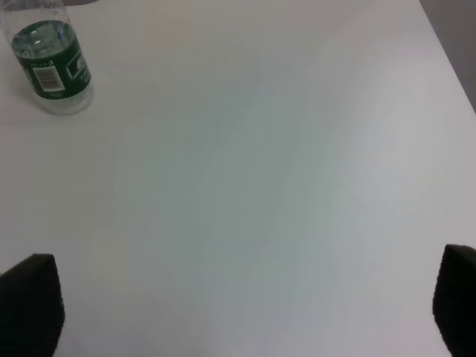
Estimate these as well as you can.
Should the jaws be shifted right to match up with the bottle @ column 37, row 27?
no
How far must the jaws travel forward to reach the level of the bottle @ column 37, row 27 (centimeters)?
The bottle @ column 37, row 27: 30.6 centimeters.
